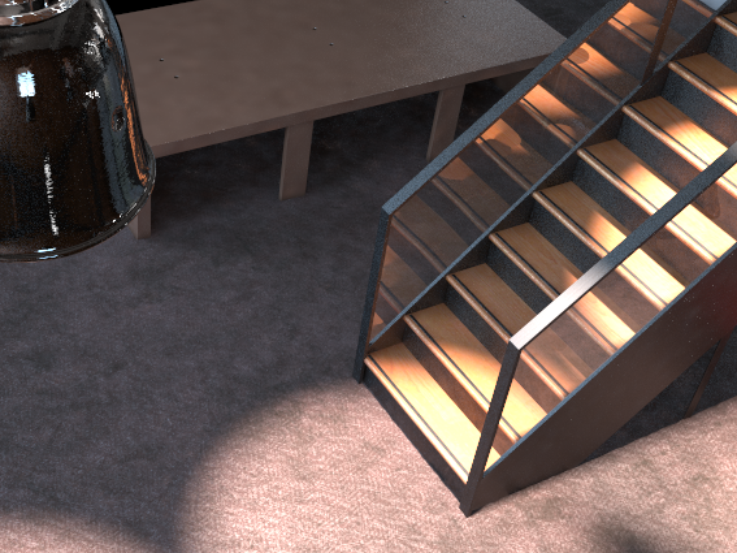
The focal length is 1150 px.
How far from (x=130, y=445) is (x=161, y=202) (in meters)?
2.28

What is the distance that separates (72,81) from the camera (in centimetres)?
160

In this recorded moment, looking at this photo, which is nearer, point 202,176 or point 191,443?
point 191,443

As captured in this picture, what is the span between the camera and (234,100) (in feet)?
25.8

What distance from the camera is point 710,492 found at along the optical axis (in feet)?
22.0

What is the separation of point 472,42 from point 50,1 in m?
7.55

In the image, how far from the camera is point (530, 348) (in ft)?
18.4

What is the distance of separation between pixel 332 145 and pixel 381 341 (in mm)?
2485

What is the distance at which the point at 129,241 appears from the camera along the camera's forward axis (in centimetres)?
774

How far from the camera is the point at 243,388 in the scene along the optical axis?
6.83m

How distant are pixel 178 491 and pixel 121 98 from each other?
4737 millimetres

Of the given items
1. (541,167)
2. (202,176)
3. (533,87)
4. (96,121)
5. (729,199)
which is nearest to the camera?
(96,121)

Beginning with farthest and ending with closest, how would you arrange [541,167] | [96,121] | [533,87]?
[541,167]
[533,87]
[96,121]

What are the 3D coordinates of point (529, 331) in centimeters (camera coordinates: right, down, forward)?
(76, 26, 552)

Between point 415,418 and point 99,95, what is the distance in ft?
16.6

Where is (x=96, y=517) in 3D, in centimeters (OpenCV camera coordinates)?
(-144, 127, 596)

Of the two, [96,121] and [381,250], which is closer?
[96,121]

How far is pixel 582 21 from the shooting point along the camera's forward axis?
1099cm

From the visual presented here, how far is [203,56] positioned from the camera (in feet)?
27.1

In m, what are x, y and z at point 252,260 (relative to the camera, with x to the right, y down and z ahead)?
(-0.78, -0.10, 7.75)

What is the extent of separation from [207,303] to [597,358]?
259 cm

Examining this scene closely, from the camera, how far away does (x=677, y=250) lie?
580cm
